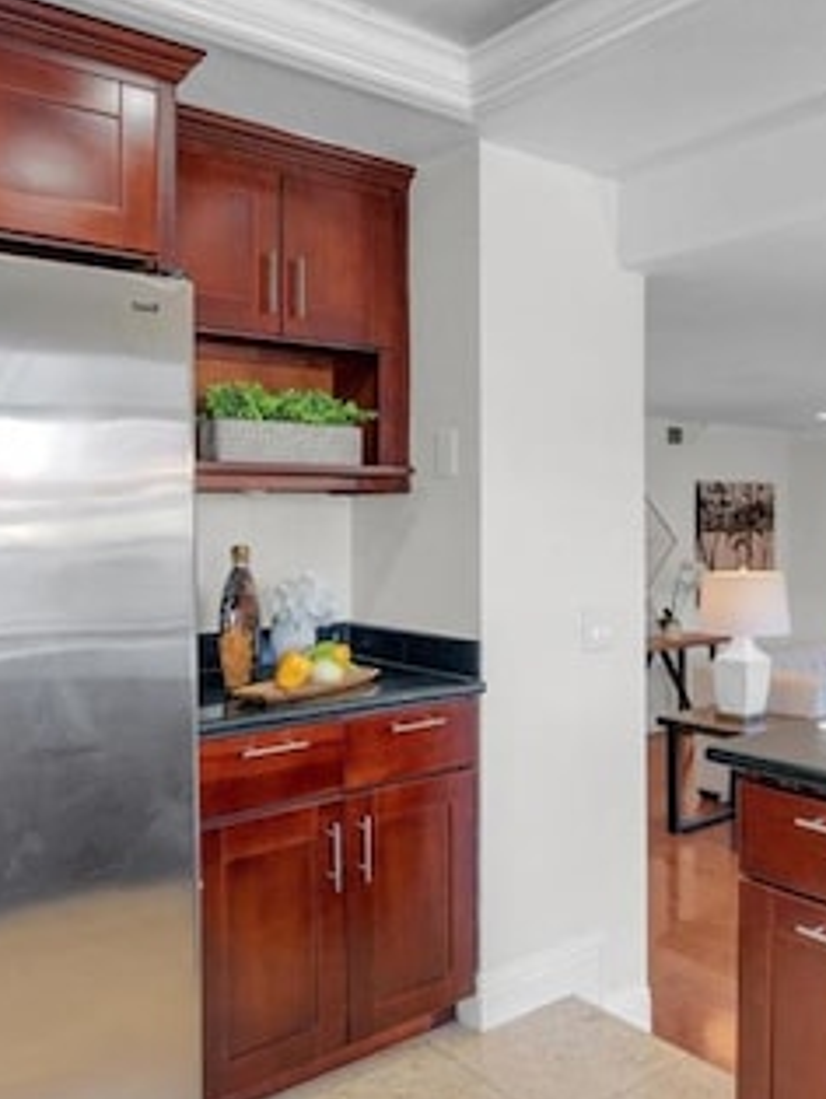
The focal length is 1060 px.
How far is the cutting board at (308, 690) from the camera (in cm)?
266.7
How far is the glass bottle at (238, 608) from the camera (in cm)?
278.9
